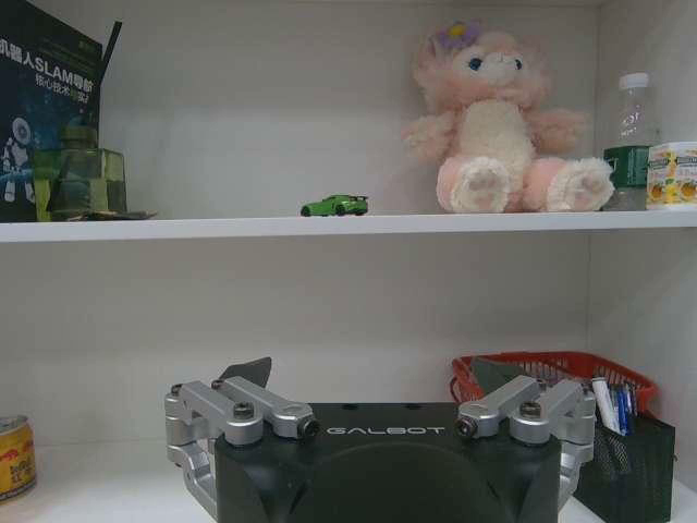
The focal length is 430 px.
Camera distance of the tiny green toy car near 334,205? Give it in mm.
471 millimetres
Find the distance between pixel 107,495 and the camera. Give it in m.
0.550 metres
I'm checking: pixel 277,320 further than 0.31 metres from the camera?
yes
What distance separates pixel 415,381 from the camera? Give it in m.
0.715 metres
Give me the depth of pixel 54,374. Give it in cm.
66.4 centimetres
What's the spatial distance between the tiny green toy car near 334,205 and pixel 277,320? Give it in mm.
281 millimetres
